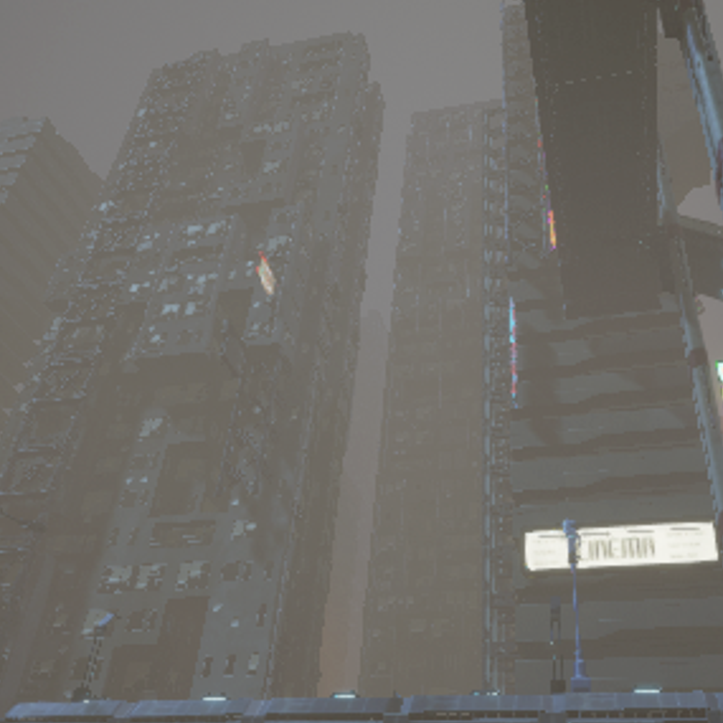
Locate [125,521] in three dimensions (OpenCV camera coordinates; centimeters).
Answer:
(-1640, 1131, 5831)

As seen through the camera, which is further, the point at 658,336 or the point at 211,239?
the point at 211,239

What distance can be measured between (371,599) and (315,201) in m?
37.1

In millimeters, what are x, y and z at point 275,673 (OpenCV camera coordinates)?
(-5207, 19375, 50394)

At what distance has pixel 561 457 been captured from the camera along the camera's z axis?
163 ft

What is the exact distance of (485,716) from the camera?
30210 mm

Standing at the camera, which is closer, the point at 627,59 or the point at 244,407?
the point at 627,59

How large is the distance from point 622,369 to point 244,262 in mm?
31445

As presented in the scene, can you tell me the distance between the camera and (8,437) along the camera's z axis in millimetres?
66903

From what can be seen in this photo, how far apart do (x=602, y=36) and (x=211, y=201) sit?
4766 cm

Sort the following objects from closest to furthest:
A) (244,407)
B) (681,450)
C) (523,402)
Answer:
(681,450) → (523,402) → (244,407)

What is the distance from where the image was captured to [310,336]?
64.1m

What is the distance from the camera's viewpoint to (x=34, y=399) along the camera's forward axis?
64523 millimetres

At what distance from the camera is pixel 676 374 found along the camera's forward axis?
1946 inches

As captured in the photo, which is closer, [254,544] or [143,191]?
[254,544]

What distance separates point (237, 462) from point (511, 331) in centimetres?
2480

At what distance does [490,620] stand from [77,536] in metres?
30.5

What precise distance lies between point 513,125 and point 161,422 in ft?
124

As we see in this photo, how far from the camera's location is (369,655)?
72722mm

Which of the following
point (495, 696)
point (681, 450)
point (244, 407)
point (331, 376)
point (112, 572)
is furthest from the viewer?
point (331, 376)

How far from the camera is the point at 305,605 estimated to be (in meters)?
56.9

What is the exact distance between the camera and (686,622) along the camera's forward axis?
40417 millimetres

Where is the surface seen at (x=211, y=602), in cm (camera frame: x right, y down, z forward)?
(-940, 1544, 5236)
